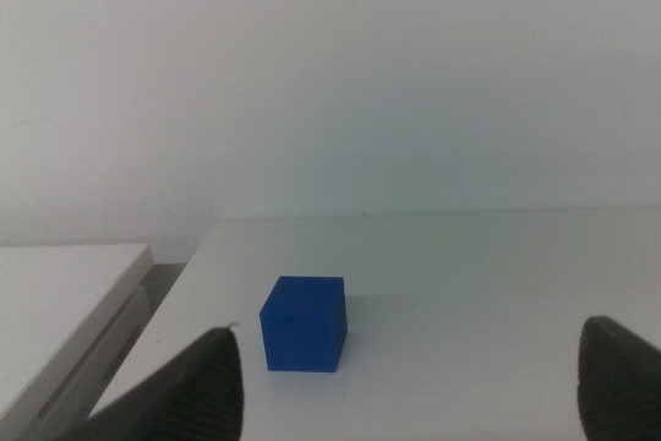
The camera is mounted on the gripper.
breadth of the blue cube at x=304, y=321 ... 2.6in.
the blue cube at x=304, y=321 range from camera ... 15.1in.
